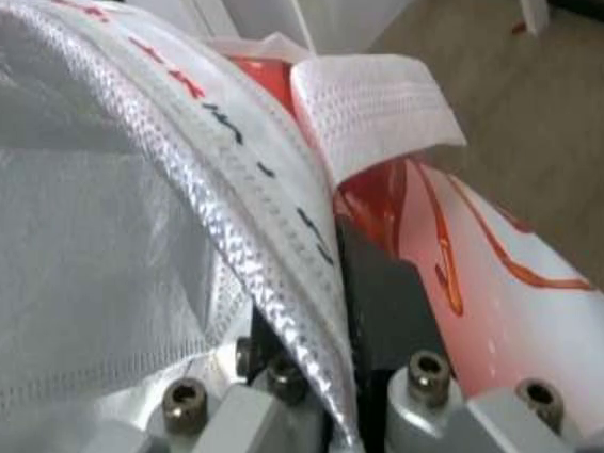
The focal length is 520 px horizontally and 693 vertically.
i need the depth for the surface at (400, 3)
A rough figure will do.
162 cm.
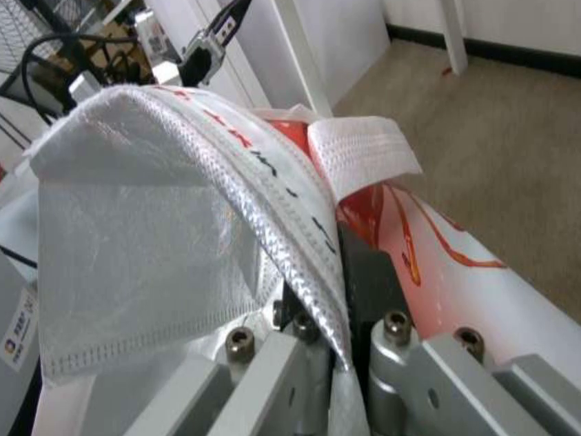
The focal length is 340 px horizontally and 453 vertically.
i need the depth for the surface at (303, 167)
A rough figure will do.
13 cm.
